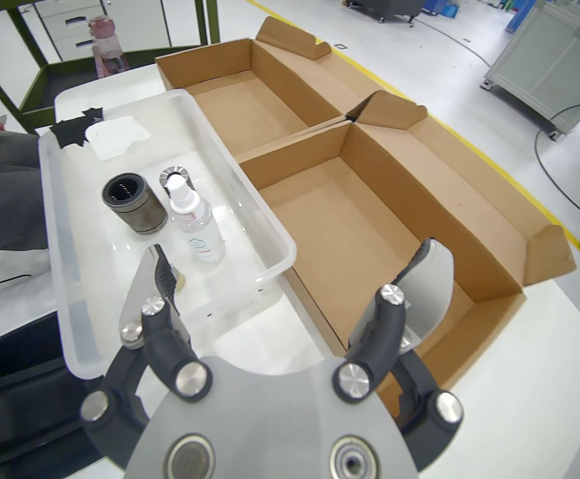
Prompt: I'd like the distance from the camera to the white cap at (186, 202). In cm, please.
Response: The white cap at (186, 202) sits about 18.4 centimetres away.

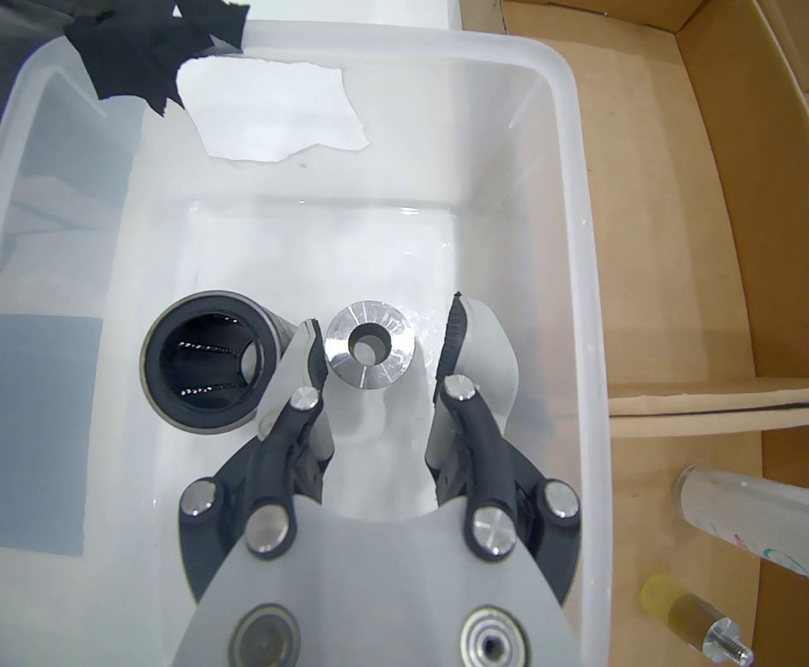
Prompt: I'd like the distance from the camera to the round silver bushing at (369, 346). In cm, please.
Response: The round silver bushing at (369, 346) sits about 13.9 centimetres away.

